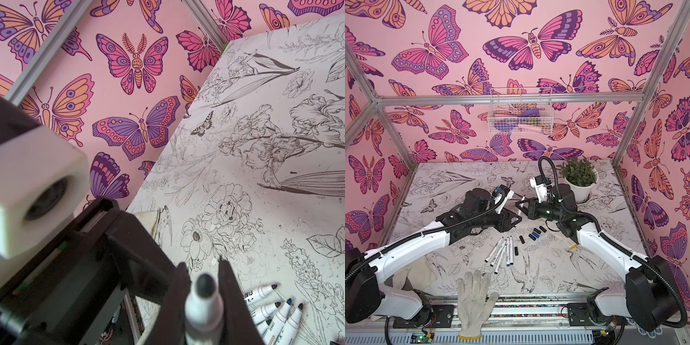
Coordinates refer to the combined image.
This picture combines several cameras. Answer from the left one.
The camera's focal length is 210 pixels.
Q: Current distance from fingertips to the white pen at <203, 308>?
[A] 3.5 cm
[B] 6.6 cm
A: [A]
